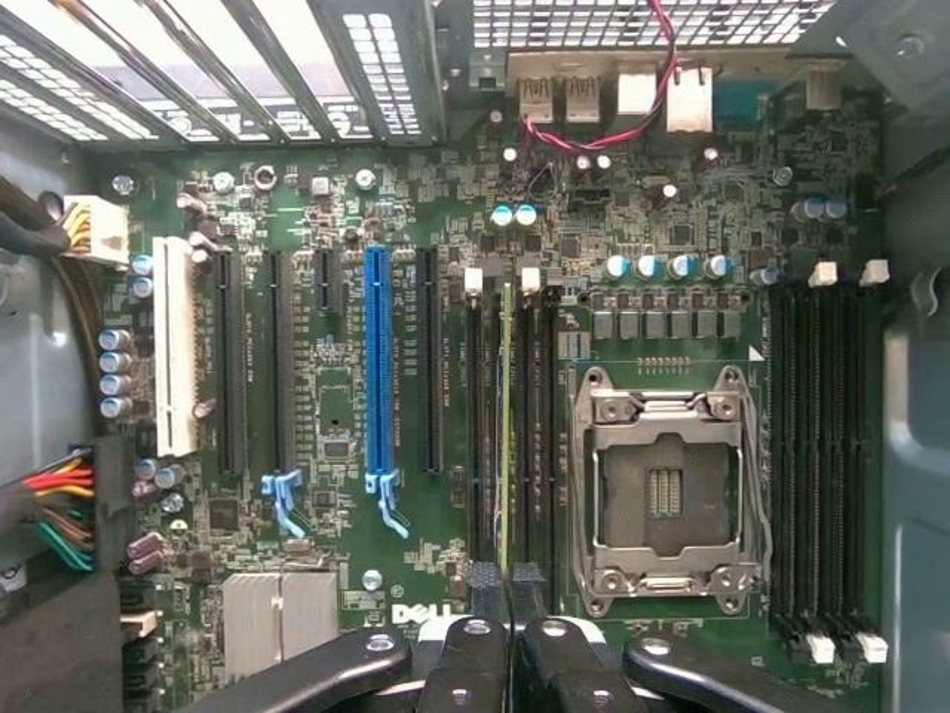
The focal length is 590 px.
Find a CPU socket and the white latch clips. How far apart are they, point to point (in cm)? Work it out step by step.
CPU socket: at (664, 489), depth: about 24.2 cm
White latch clips: at (530, 277), depth: about 22.4 cm
Offset across the image: about 10.3 cm
Depth offset = 24.2 - 22.4 = 1.8 cm
Distance = sqrt(offset across the image^2 + depth offset^2) = sqrt(10.3^2 + 1.8^2) = 10.5 cm
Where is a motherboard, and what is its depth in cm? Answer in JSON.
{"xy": [328, 447], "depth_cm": 24.5}
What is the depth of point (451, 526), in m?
0.245
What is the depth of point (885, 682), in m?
0.244
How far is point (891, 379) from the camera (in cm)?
24.2
